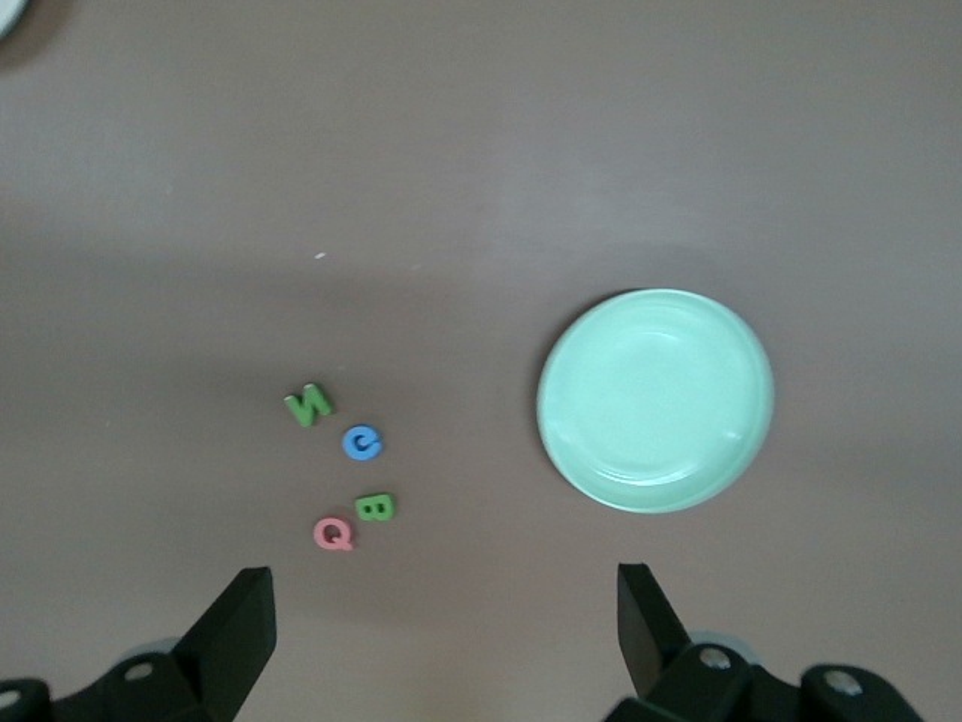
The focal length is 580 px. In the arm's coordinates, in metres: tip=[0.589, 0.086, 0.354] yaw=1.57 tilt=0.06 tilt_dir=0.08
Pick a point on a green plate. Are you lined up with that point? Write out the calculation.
Green plate: at (654, 400)
Going straight down, the gripper lands at: (465, 360)
Gap right in the picture ~ 0.168 m
Gap up in the picture ~ -0.040 m
Picture right, in the arm's axes = (cos(yaw), sin(yaw)) = (cos(1.57), sin(1.57)) = (0.001, 1.000)
Picture up, in the arm's axes = (-sin(yaw), cos(yaw)) = (-1.000, 0.001)
Move = gap right * picture right + gap up * picture up = 0.168 * (0.001, 1.000) + (-0.040) * (-1.000, 0.001) = (0.040, 0.168) m
New position = tip + move = (0.589, 0.086) + (0.040, 0.168) = (0.629, 0.254) m
Length of the move = sqrt(0.040**2 + 0.168**2) = 0.173 m
Lined up (within 0.02 m)? 0.173 >= 0.02, so no
